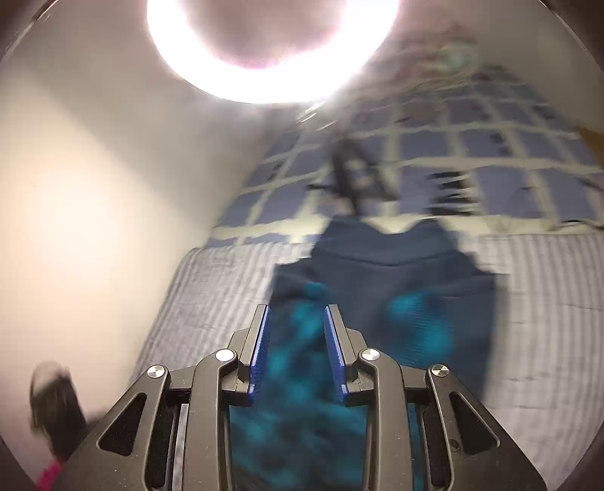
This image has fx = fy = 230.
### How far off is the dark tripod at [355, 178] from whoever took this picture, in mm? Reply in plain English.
The dark tripod at [355, 178] sits 434 millimeters from the camera.

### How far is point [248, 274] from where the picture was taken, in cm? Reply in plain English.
Looking through the camera, point [248, 274] is about 41.0 centimeters away.

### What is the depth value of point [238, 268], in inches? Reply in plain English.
Point [238, 268] sits 16.9 inches from the camera.

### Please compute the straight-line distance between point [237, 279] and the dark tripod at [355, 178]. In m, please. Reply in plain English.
A straight line from point [237, 279] to the dark tripod at [355, 178] would be 0.296 meters long.

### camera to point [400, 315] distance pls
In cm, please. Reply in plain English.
From the lens, point [400, 315] is about 21.7 centimeters away.

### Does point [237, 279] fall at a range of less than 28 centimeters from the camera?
Nope

